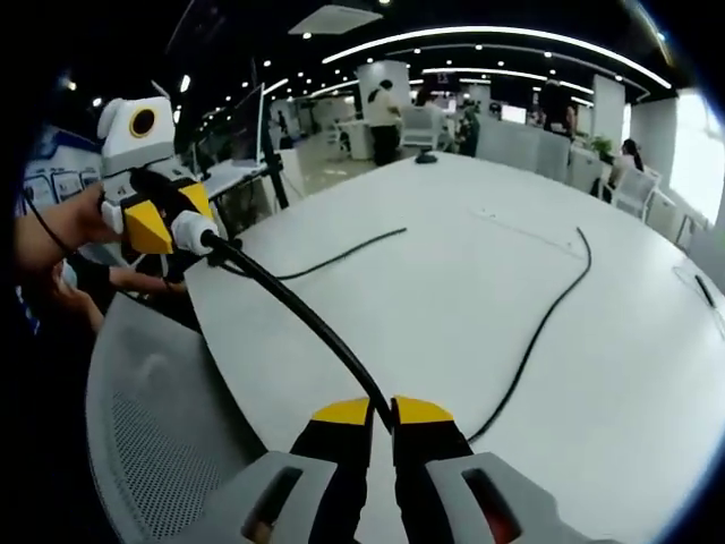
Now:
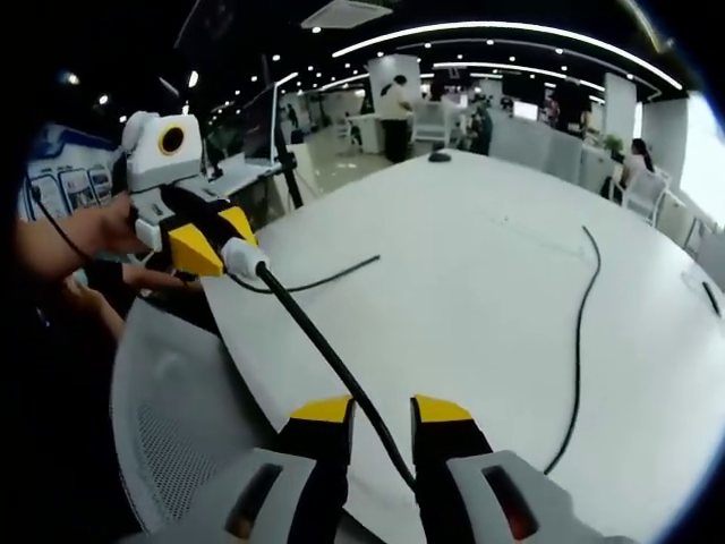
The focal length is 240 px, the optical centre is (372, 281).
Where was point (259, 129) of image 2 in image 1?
[247, 132]
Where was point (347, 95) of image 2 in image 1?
[336, 102]
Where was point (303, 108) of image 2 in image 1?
[292, 115]
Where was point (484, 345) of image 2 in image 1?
[472, 338]
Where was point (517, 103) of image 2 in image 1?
[505, 108]
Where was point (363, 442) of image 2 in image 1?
hidden
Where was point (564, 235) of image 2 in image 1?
[553, 230]
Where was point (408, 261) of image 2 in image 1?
[392, 256]
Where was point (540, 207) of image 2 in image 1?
[528, 205]
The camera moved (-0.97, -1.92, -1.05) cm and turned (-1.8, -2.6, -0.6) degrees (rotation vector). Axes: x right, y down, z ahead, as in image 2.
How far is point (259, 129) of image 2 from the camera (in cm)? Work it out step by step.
In image 1: (247, 132)
Lens distortion: too large to triangulate
Depth by eye ~ 55.4 cm
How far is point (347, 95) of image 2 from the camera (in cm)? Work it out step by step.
In image 1: (336, 102)
Lens distortion: too large to triangulate
Depth by eye ~ 445.0 cm
